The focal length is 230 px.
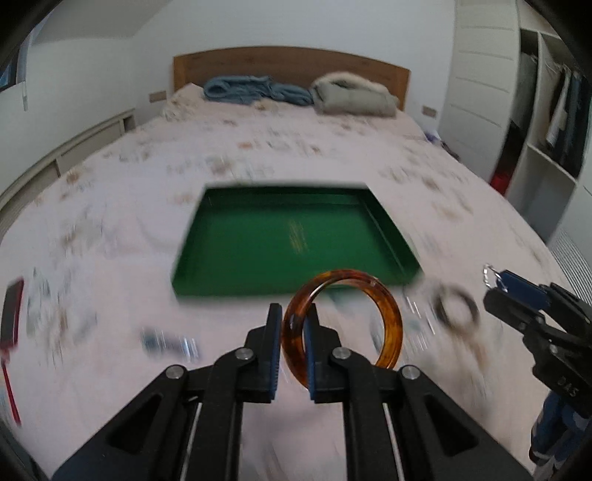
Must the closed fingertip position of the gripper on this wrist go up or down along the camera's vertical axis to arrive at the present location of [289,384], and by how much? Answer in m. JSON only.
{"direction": "down", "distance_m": 0.088}

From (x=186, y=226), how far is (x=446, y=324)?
40.3 centimetres

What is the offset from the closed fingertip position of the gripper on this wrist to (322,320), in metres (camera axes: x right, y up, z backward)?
(0.030, -0.040, -0.101)

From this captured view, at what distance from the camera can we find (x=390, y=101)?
43.32 inches

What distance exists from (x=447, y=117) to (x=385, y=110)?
3.262 feet

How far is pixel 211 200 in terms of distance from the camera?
382 mm

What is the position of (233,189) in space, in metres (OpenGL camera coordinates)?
(-0.106, 0.105, -0.382)

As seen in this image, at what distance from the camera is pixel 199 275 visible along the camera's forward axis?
0.886 feet

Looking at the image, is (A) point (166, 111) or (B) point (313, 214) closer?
(B) point (313, 214)

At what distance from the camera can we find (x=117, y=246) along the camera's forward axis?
29.4 centimetres

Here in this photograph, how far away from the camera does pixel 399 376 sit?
64mm

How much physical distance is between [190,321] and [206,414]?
0.658 feet

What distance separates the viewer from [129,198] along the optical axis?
1.322 ft

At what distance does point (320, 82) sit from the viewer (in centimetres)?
112.3

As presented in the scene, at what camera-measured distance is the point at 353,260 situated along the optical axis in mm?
304

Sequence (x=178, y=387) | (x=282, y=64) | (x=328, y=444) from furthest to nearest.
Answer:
(x=282, y=64) → (x=328, y=444) → (x=178, y=387)

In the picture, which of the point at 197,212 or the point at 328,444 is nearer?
the point at 328,444

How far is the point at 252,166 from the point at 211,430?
0.543 m

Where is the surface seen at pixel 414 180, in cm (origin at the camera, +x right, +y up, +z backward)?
(33.2, 19.2, -54.6)

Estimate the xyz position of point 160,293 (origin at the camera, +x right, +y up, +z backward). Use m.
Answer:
(-0.165, -0.055, -0.243)

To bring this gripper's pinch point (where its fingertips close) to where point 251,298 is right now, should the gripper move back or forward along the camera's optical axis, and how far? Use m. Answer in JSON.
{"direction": "forward", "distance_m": 0.115}

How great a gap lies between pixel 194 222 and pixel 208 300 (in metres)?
0.127

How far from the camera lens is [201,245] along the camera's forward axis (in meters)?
0.308

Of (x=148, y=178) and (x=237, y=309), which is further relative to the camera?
(x=148, y=178)

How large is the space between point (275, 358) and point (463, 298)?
315 millimetres

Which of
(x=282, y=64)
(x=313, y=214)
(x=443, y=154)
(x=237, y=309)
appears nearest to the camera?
(x=237, y=309)

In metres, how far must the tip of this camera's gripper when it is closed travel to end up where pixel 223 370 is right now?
0.069
